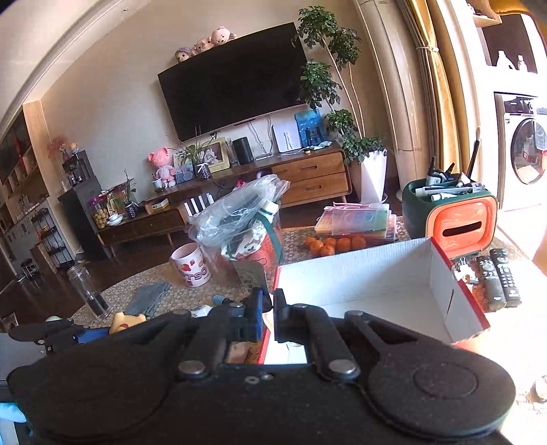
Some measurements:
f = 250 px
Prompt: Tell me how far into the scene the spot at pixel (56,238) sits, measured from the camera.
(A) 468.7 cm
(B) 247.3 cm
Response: (B) 247.3 cm

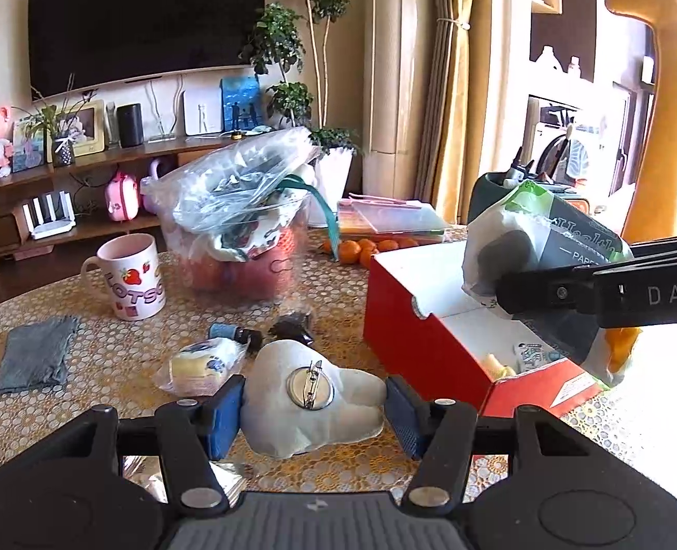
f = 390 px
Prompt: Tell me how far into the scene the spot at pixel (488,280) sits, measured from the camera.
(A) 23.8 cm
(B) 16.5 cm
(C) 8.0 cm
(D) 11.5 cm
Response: (B) 16.5 cm

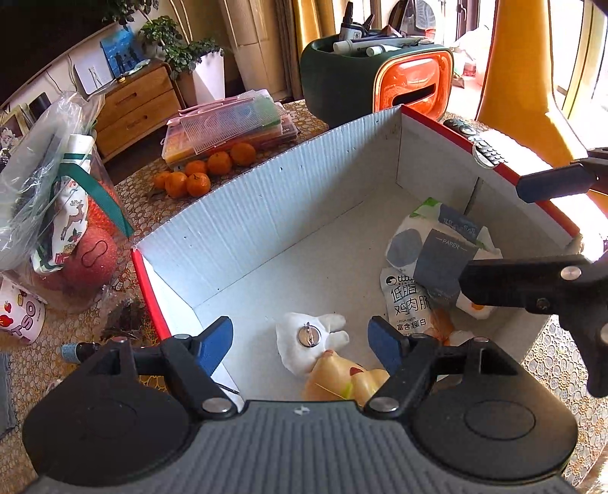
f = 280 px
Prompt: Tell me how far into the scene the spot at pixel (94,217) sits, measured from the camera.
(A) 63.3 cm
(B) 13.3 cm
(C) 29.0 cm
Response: (C) 29.0 cm

